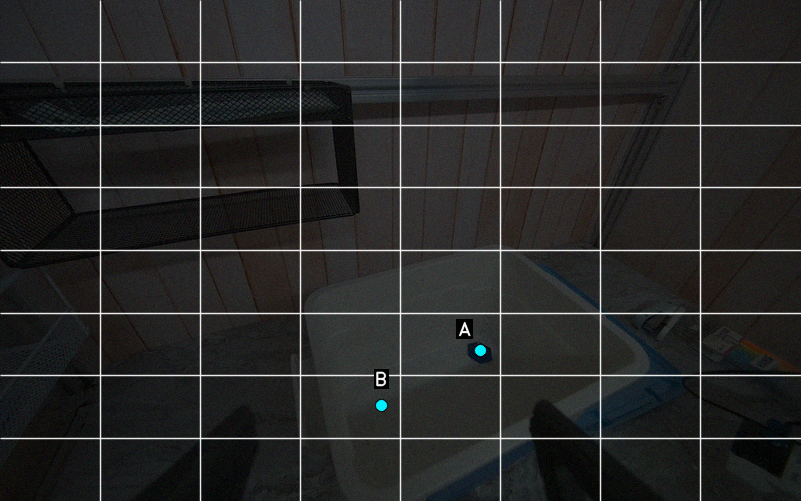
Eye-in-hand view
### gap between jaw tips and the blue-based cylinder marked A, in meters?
0.433

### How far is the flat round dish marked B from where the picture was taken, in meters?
0.417

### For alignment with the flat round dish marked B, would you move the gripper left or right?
left

